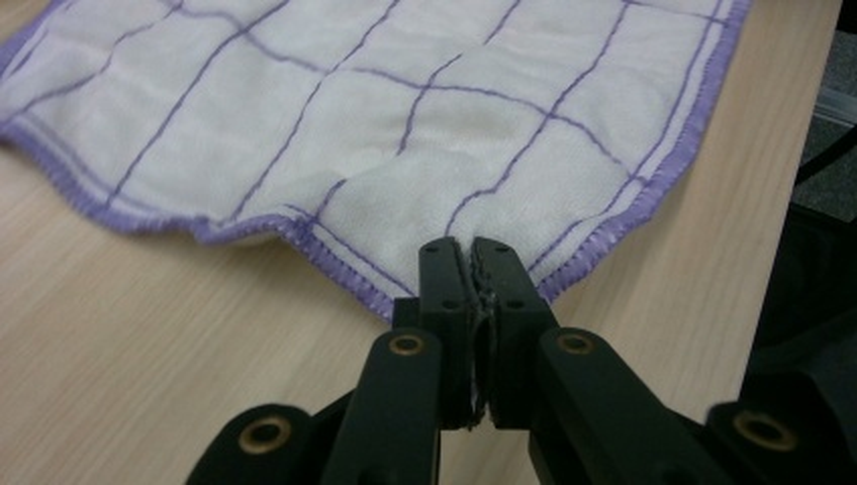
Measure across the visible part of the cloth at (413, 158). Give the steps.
Real size ≈ 22.8 cm
Opposite edges: (35, 158), (692, 158)
Apparent size = 692 - 35 = 657 px
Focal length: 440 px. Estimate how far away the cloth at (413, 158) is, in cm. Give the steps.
Depth = focal length * real size / apparent size = 440 * 22.8 / 657 = 15.3 cm
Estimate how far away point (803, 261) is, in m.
0.225
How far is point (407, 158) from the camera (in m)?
0.141
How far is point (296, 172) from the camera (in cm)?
14.3
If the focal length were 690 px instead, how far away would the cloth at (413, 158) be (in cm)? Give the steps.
Depth = focal length * real size / apparent size = 690 * 22.8 / 657 = 23.9 cm
